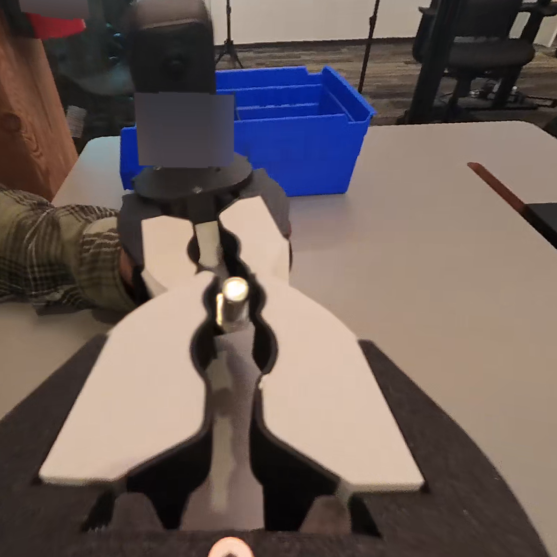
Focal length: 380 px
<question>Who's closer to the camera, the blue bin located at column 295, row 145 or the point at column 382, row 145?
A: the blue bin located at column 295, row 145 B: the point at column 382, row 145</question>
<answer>A</answer>
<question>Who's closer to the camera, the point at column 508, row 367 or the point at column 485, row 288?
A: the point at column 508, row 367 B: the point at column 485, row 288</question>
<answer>A</answer>
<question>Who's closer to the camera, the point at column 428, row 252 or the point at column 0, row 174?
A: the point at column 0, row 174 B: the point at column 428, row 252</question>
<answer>B</answer>
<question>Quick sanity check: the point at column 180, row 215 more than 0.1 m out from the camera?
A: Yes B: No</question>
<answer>A</answer>
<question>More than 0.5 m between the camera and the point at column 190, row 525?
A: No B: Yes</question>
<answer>A</answer>
